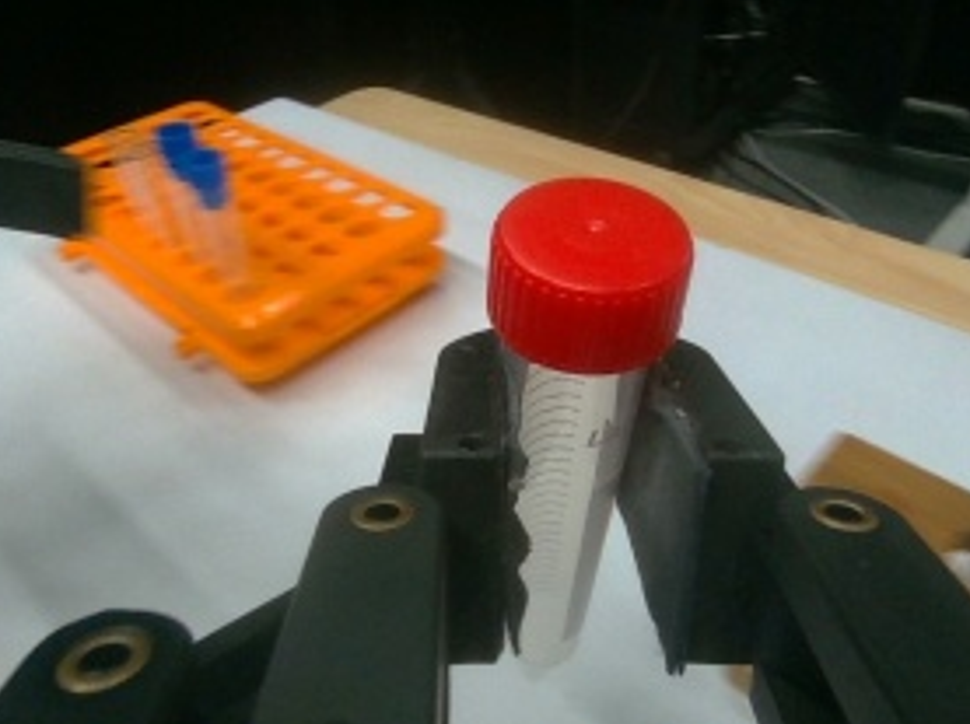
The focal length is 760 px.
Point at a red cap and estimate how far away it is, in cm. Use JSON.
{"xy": [593, 250], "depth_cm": 7.1}
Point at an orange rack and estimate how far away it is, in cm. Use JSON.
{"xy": [264, 281], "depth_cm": 33.4}
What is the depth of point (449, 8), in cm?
156.8
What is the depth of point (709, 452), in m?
0.071
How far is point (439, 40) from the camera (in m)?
1.584
